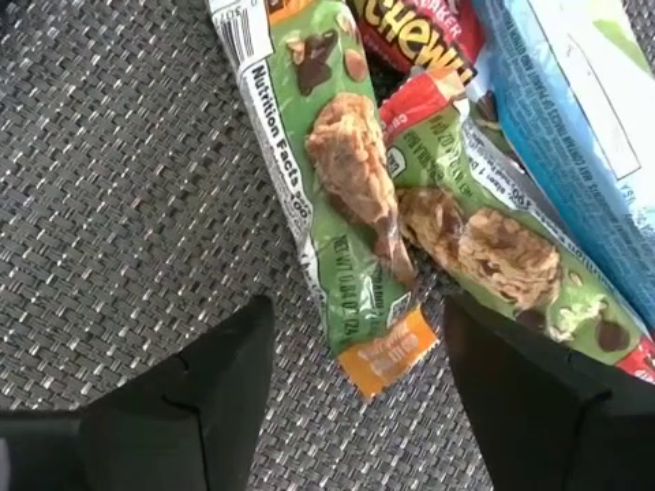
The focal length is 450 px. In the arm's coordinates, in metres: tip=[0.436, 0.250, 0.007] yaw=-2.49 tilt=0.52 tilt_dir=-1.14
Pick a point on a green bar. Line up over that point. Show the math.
Green bar: pixel (330, 192)
Where the gripper would land: (370, 317)
Offset right in the image: about -0.013 m
Offset up in the image: about 0.026 m
Image right, in the arm's axes = (cos(yaw), sin(yaw)) = (cos(-2.49), sin(-2.49)) = (-0.795, -0.606)
Image up, in the arm's axes = (-sin(yaw), cos(yaw)) = (0.606, -0.795)
Move = offset right * image right + offset up * image up = -0.013 * (-0.795, -0.606) + 0.026 * (0.606, -0.795) = (0.026, -0.013) m
Target = tip + move = (0.436, 0.250) + (0.026, -0.013) = (0.462, 0.237) m
Length of the move = sqrt(0.026^2 + (-0.013)^2) = 0.029 m
Lined up before the move (within 0.02 m)? 0.029 >= 0.02, so no
